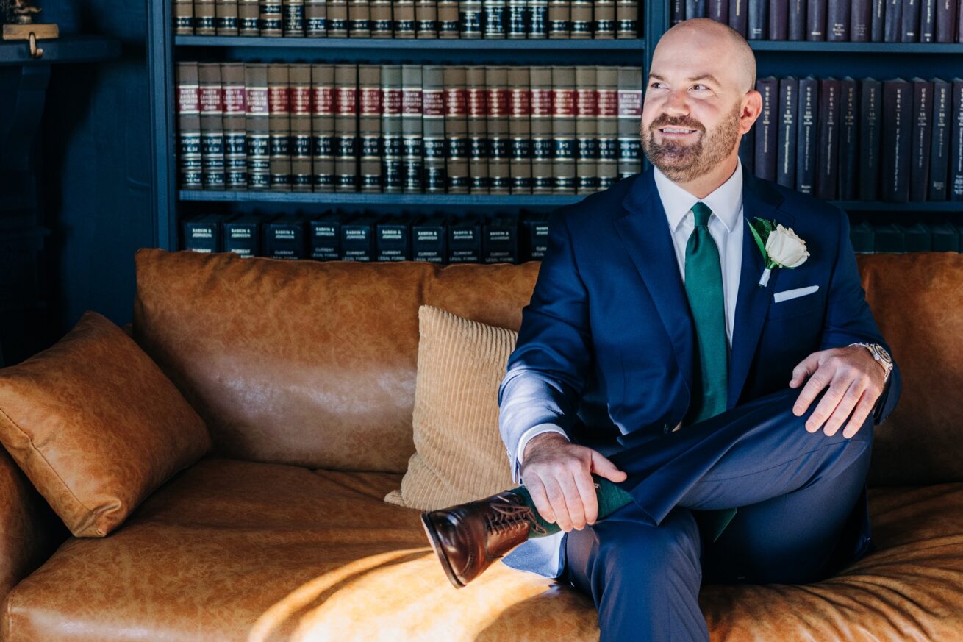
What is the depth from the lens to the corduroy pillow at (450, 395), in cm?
270.5
